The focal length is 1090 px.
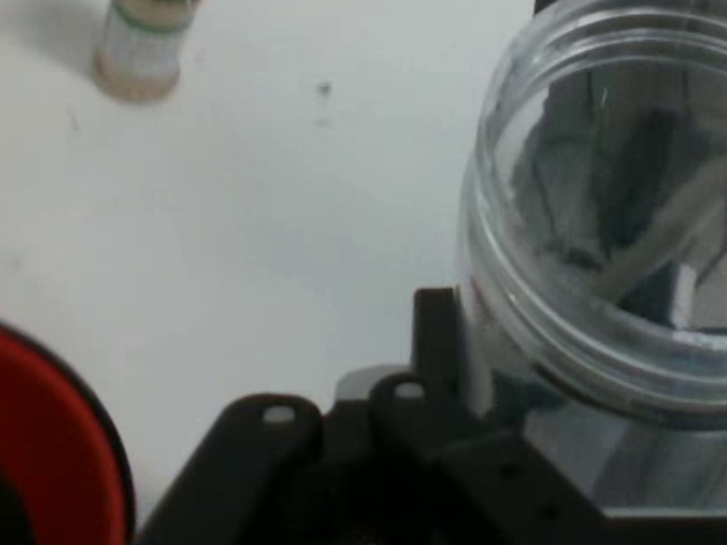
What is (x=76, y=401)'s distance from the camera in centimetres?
37.7

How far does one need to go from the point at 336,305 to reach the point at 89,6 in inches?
7.15

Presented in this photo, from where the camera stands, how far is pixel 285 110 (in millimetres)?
525

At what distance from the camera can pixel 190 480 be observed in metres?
0.13

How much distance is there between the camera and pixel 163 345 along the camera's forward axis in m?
0.46

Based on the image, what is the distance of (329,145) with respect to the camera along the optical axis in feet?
1.72

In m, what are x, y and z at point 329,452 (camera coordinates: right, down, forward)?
(-0.004, 0.023, 0.142)

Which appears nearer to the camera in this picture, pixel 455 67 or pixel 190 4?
pixel 190 4

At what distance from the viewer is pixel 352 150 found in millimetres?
528

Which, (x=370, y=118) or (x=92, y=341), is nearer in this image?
(x=92, y=341)

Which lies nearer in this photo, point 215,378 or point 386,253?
point 215,378

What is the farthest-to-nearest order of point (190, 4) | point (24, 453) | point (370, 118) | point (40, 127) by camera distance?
point (370, 118) > point (40, 127) > point (190, 4) > point (24, 453)

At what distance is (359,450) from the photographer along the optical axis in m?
0.14

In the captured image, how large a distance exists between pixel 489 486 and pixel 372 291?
38.5 cm

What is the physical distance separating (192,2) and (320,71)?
10.7 cm

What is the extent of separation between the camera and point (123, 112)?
49.6cm

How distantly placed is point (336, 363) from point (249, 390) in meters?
0.04

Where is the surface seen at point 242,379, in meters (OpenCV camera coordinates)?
(-0.050, 0.045, 0.463)

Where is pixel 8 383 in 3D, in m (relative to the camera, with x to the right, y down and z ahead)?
(-0.120, 0.037, 0.385)

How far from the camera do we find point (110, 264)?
465 mm

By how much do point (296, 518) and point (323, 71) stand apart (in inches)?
16.75

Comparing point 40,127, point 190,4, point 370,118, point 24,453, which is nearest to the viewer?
point 24,453

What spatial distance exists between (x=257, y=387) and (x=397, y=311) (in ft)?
0.25
